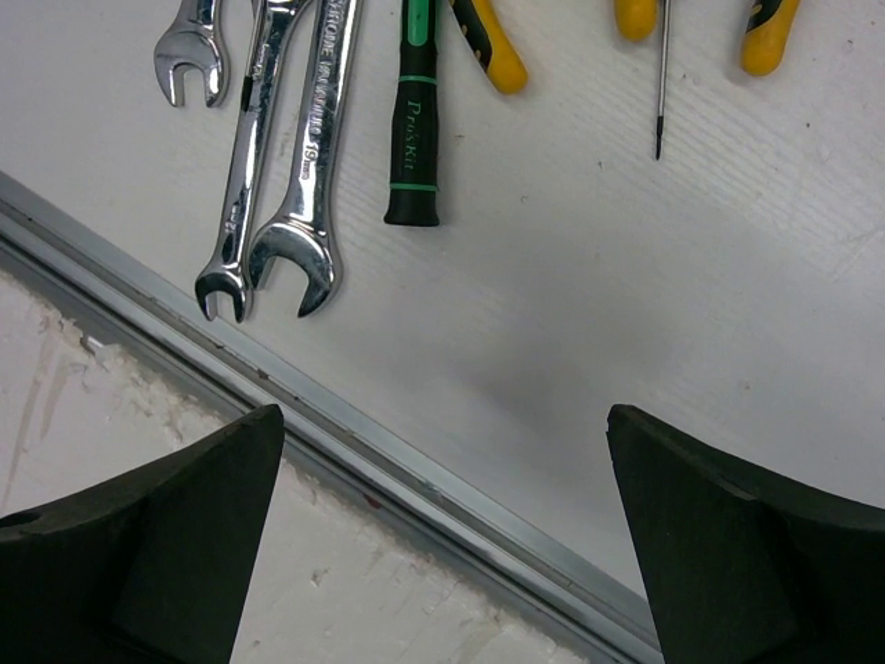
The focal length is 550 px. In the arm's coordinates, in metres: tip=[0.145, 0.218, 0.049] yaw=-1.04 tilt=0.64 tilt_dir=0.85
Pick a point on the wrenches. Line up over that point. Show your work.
Wrenches: at (303, 139)
Going straight down, the gripper lands at: (482, 356)
Error right in the image ~ -0.066 m
Error up in the image ~ 0.082 m
Image right, in the arm's axes = (cos(yaw), sin(yaw)) = (cos(-1.04), sin(-1.04)) = (0.506, -0.862)
Image up, in the arm's axes = (-sin(yaw), cos(yaw)) = (0.862, 0.506)
Move = error right * image right + error up * image up = -0.066 * (0.506, -0.862) + 0.082 * (0.862, 0.506) = (0.037, 0.098) m
Goal = tip + move = (0.145, 0.218) + (0.037, 0.098) = (0.182, 0.316) m
Length of the move = sqrt(0.037**2 + 0.098**2) = 0.105 m
Lined up already (within 0.02 m)? 0.105 >= 0.02, so no
